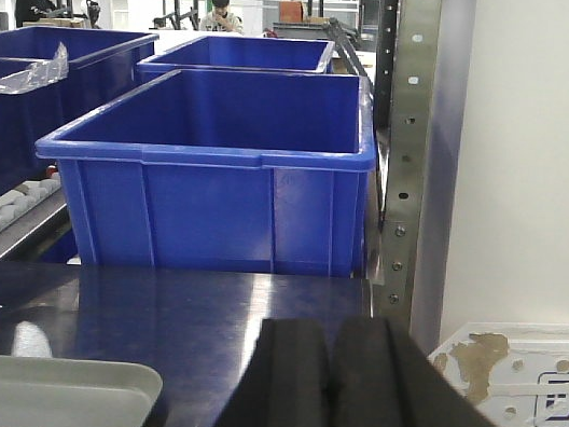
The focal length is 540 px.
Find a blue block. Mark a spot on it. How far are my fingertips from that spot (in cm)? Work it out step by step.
Where the fingertips would meet: pixel (329, 345), depth ≈ 12.0 cm
Blue block: pixel (237, 176), depth ≈ 54.7 cm
Forward = object depth − fingertip depth = 54.7 − 12.0 = 42.7 cm
Right of the fingertips ≈ -9.3 cm
Down from the fingertips ≈ -6.5 cm
Total distance = √(forward² + right² + down²) = √(42.7² + (-9.3)² + (-6.5)²) = 44.2 cm
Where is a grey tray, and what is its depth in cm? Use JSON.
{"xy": [91, 405], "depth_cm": 34.5}
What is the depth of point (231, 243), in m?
0.58
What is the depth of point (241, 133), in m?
0.98
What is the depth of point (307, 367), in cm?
9.6
